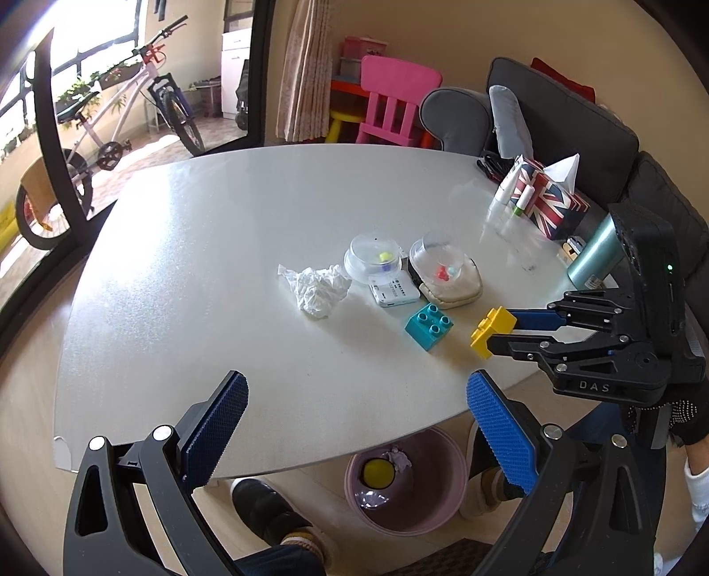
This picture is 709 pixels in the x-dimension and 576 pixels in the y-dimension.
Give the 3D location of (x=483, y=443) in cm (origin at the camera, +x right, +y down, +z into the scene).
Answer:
(32.0, 36.4, 57.0)

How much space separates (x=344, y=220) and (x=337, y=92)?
4.436 feet

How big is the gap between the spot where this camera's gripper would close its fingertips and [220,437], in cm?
7.2

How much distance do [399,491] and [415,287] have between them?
0.50 metres

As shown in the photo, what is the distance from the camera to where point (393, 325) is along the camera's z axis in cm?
25.6

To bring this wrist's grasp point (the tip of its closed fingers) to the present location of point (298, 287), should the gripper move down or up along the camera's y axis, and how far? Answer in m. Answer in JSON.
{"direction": "up", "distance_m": 0.046}

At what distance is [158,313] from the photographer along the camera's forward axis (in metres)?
0.22

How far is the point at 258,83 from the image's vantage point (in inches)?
40.87

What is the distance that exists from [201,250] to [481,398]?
309 millimetres

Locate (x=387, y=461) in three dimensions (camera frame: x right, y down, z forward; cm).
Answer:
(6.8, 36.8, 54.1)

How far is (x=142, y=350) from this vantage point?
0.19m

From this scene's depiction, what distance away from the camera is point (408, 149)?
1.813 ft

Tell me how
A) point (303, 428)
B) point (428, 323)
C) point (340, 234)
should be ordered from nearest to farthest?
point (303, 428) → point (428, 323) → point (340, 234)

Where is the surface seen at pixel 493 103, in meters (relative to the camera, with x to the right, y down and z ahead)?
(0.377, -0.546, 0.537)

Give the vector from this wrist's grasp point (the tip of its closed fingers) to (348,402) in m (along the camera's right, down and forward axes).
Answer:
(-0.007, 0.046, 0.074)

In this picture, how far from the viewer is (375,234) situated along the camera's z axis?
0.926ft

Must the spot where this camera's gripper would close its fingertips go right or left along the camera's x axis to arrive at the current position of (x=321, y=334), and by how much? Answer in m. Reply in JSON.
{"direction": "left", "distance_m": 0.031}

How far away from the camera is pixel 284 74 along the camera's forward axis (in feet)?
3.21

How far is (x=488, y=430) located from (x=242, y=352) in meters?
0.20

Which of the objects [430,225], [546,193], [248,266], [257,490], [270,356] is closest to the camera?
[270,356]

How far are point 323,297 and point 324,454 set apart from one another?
5.06 inches

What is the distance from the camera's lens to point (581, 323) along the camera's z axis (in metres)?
0.17

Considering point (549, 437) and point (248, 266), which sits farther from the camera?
point (248, 266)

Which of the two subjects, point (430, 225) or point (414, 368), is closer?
point (414, 368)

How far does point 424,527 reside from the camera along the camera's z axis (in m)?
0.32

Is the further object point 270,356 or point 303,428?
point 270,356

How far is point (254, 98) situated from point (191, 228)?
1333 millimetres
